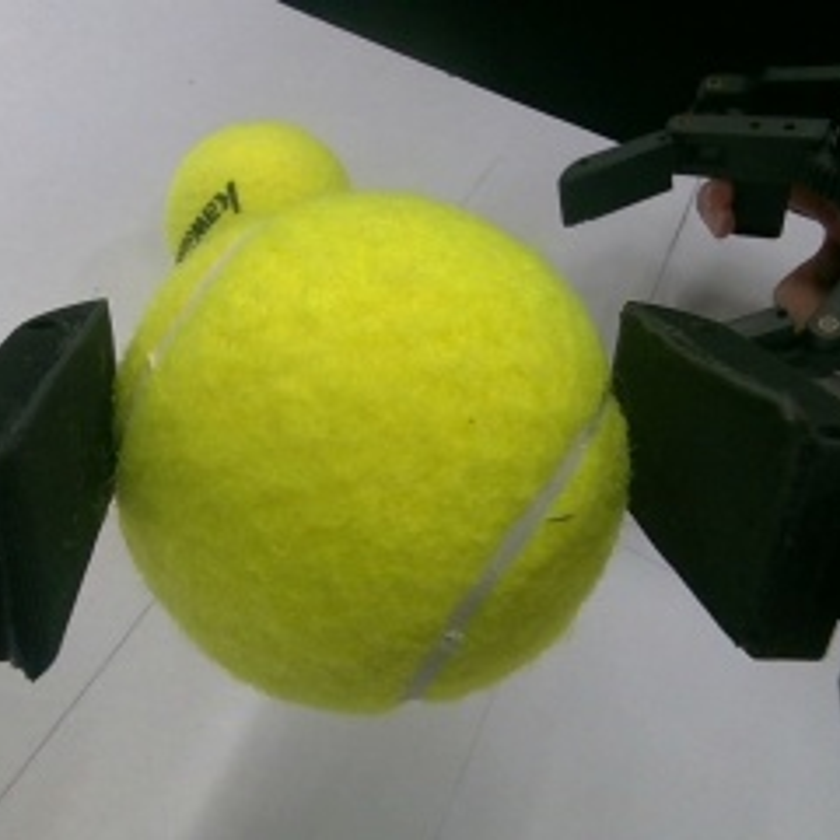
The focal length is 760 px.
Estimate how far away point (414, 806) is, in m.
0.186
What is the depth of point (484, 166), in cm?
37.5
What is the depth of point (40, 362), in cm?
9.0
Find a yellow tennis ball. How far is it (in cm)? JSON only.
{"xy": [372, 460], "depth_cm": 8.7}
